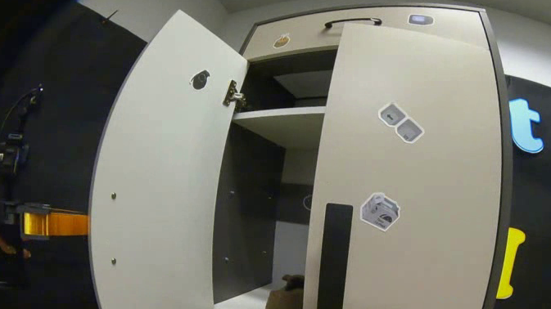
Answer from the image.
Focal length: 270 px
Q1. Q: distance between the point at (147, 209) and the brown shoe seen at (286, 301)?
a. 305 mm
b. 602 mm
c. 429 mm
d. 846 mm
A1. a

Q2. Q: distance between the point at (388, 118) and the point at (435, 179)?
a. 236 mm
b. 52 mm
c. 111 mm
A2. c

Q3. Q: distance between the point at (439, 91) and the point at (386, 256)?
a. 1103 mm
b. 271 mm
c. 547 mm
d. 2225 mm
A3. b

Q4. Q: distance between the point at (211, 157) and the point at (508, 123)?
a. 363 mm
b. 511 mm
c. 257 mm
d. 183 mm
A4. b

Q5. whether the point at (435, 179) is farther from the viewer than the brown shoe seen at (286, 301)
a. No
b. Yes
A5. a

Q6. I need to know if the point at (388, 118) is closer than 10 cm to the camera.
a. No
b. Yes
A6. a

